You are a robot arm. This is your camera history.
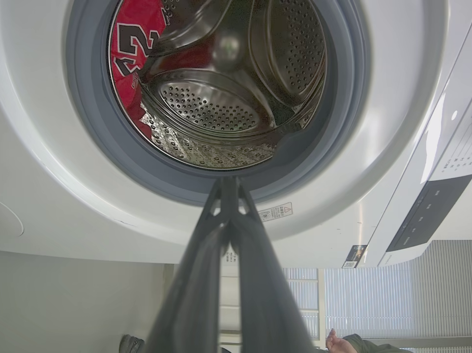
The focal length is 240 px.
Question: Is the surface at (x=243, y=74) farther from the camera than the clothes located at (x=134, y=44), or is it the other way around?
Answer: surface at (x=243, y=74)

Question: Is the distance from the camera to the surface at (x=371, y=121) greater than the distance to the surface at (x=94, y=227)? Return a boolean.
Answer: false

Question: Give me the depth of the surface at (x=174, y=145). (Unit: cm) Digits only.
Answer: 64.2

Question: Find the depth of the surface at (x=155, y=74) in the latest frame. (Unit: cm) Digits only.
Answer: 64.0

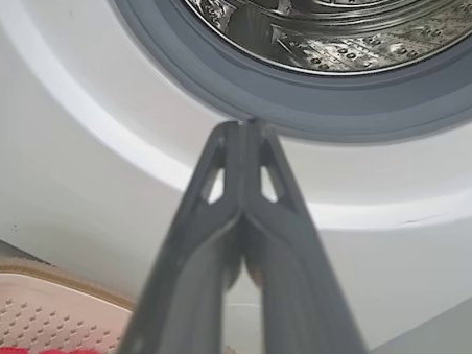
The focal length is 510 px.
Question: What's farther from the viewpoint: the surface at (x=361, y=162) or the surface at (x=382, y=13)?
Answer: surface at (x=382, y=13)

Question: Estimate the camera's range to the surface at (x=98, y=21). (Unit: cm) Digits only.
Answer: 37.1

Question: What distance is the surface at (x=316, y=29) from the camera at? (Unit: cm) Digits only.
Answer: 73.7

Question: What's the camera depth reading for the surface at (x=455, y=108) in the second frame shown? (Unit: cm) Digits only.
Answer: 37.0

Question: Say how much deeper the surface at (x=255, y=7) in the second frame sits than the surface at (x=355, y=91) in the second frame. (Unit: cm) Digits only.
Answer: 31.1

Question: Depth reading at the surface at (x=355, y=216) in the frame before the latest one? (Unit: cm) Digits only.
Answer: 36.2

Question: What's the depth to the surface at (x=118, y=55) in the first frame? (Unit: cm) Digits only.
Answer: 36.9

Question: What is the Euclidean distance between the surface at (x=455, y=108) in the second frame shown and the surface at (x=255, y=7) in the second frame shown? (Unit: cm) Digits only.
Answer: 43.7

